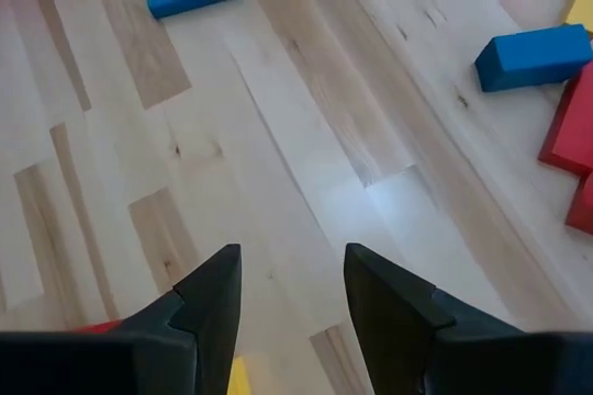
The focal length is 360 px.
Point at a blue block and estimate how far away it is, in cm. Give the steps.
Position in the image: (532, 58)
Endpoints: (530, 32), (539, 84)
Size in the image = √((539 − 530)² + (84 − 32)²) = 53 px
Real size ≈ 3.9 cm
Depth = focal length × real size ÷ size in the image = 360 × 3.9 ÷ 53 = 26.5 cm
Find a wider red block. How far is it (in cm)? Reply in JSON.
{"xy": [571, 151], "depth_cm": 24.4}
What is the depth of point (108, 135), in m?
0.309
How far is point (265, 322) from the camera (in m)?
0.257
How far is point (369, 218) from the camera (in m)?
0.265
